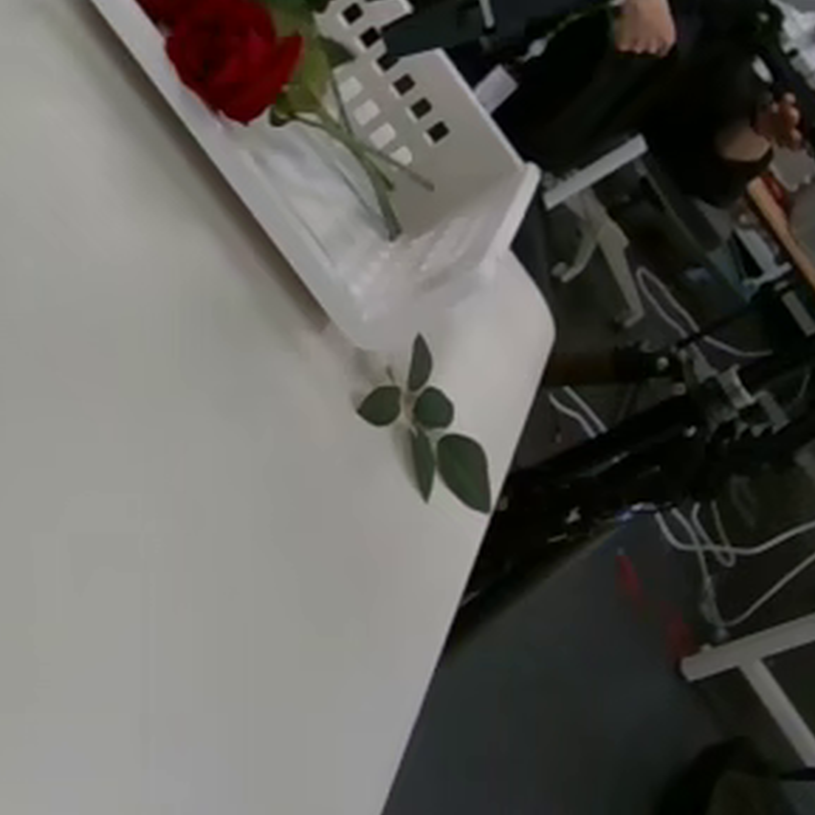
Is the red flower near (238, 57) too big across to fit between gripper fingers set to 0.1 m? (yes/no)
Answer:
No.
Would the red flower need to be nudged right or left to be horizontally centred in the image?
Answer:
Right.
